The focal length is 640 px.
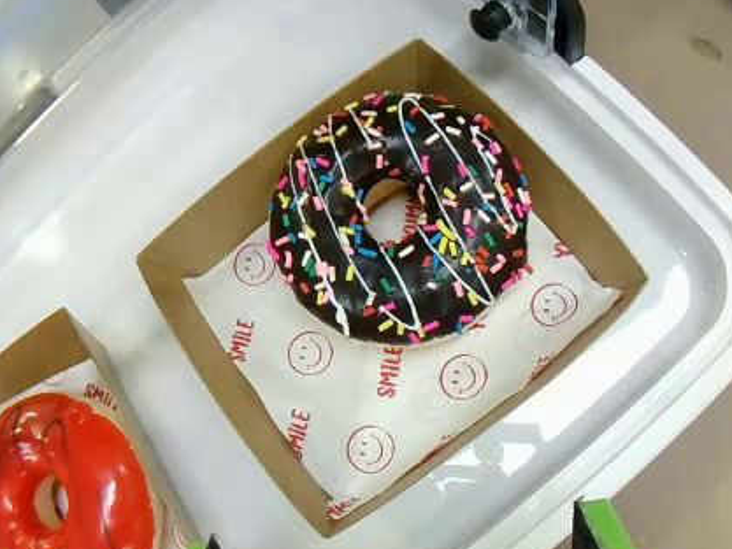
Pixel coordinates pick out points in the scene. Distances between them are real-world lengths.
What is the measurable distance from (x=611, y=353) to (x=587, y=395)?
1.8 cm

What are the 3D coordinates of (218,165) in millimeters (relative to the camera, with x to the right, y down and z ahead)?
(-65, -48, 272)

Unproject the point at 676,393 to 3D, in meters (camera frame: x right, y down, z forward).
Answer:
(0.111, 0.041, 0.205)

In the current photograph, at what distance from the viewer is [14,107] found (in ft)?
0.905

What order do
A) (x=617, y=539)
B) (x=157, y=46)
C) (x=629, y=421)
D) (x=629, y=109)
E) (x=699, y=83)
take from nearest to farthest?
1. (x=617, y=539)
2. (x=629, y=421)
3. (x=629, y=109)
4. (x=699, y=83)
5. (x=157, y=46)

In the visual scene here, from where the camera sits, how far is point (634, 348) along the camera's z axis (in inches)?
8.55

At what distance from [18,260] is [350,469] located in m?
0.196

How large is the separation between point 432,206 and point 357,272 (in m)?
0.034

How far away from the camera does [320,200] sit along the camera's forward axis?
21.9 centimetres

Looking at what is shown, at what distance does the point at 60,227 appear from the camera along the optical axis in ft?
0.931

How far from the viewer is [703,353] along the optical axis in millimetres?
205

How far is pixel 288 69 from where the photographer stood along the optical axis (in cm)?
27.5

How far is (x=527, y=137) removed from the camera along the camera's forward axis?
22.1cm

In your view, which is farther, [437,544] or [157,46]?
[157,46]

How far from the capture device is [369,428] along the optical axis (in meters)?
0.228

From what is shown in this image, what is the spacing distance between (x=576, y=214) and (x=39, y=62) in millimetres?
250

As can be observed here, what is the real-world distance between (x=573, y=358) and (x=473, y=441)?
4.8 cm

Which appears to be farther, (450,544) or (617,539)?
(450,544)

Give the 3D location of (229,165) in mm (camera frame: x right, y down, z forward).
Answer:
(-60, -48, 270)

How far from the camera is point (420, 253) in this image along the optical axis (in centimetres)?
21.1

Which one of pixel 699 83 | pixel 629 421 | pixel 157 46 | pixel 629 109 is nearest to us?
pixel 629 421

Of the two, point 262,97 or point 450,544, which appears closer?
point 450,544

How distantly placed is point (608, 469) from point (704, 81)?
17.9 centimetres
